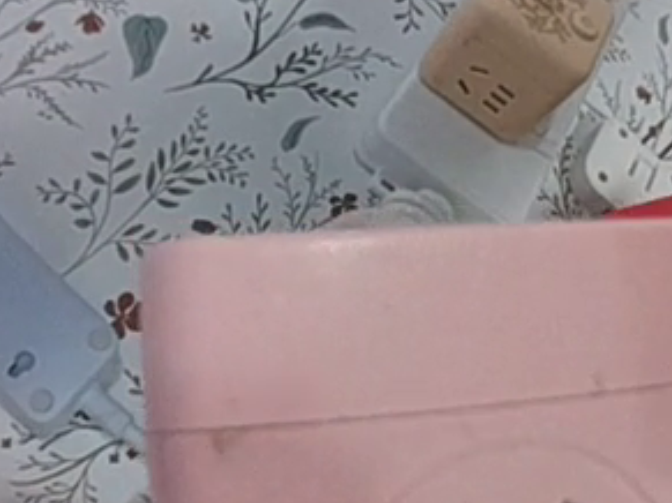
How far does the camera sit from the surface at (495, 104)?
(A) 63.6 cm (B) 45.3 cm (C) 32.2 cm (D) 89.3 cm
(C)
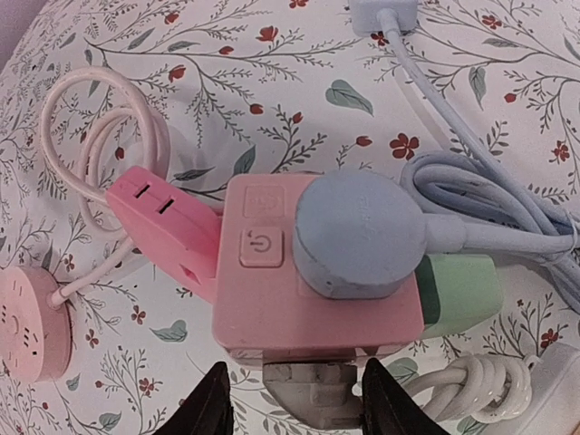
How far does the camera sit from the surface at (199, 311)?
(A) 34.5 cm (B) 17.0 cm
(B)
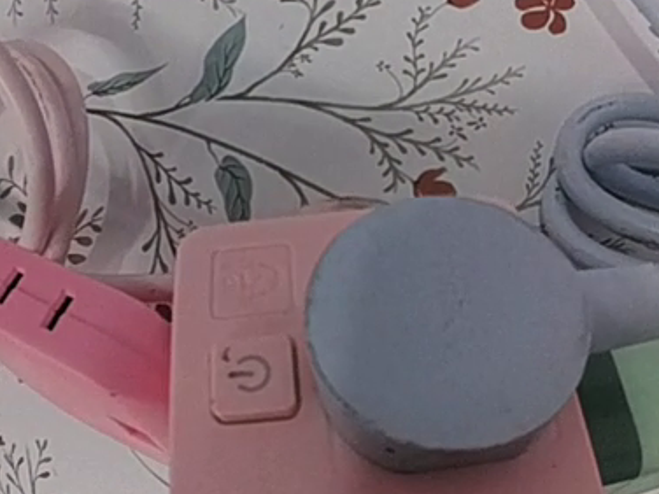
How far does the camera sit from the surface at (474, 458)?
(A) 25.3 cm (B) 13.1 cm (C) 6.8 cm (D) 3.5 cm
(C)
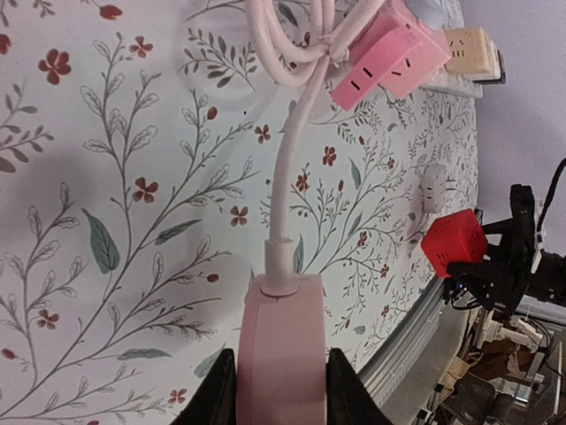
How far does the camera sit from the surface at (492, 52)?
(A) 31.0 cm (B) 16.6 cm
(A)
